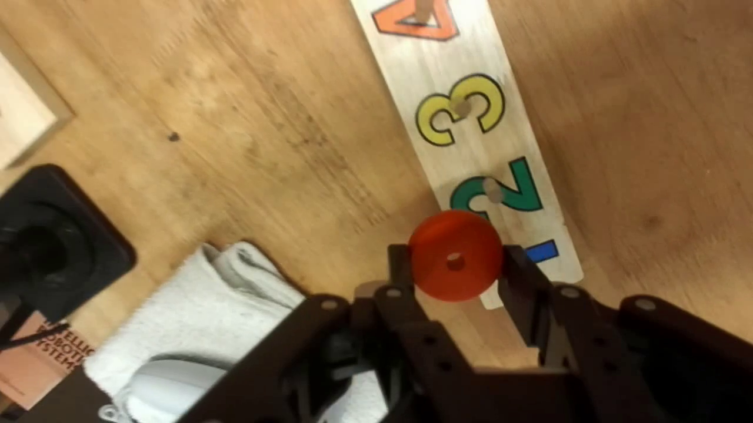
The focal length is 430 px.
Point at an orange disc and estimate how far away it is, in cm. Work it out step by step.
Position in the image: (439, 255)
Edges: (455, 210), (455, 302)
Apparent size = 302 - 210 = 92 px
Real size ≈ 3.5 cm
Depth = focal length * real size / apparent size = 430 * 3.5 / 92 = 16.4 cm
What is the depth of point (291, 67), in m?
0.213
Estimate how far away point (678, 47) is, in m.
0.192
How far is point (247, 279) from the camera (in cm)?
24.4
